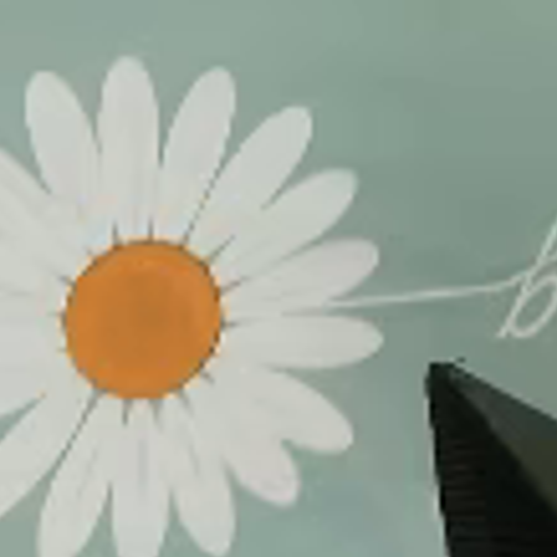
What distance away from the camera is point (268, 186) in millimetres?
290

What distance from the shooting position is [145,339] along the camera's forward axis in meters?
0.29

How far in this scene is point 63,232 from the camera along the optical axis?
27.5 centimetres

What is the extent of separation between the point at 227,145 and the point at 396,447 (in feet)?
0.29

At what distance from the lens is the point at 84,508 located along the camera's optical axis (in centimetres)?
29.0

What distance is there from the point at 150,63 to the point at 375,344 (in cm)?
9.0

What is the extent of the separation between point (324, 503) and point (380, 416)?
0.085 ft

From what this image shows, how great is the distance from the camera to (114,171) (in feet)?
0.91

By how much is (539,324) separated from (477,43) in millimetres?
75

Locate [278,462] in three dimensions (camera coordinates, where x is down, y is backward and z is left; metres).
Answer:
(0.045, -0.305, 0.000)

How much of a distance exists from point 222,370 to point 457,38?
3.88 inches

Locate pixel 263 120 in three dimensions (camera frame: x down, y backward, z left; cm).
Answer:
(-3.7, -28.6, 0.4)

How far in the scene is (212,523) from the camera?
302mm

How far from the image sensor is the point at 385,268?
0.998 feet

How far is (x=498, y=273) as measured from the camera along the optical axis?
315 millimetres

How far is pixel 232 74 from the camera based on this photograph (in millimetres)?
281

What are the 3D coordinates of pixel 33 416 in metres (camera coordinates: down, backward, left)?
(0.032, -0.281, 0.056)
